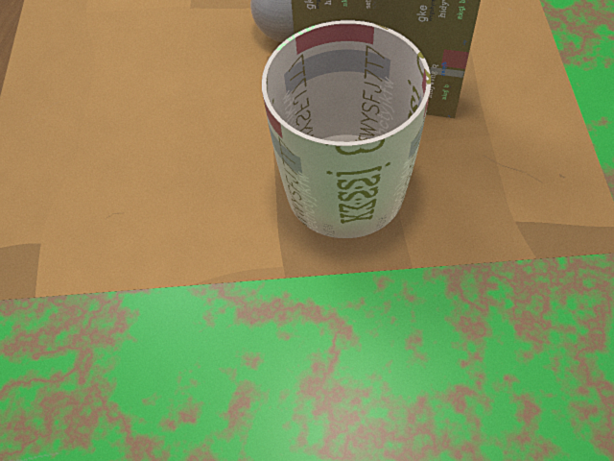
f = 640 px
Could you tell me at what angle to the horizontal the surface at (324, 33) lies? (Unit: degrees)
89
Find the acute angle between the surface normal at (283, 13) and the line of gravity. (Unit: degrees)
63
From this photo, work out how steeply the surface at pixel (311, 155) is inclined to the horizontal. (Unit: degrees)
89
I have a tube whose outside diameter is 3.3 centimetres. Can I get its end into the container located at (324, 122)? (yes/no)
Yes.
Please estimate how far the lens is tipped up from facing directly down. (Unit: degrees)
31
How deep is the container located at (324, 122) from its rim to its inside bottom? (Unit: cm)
7.3
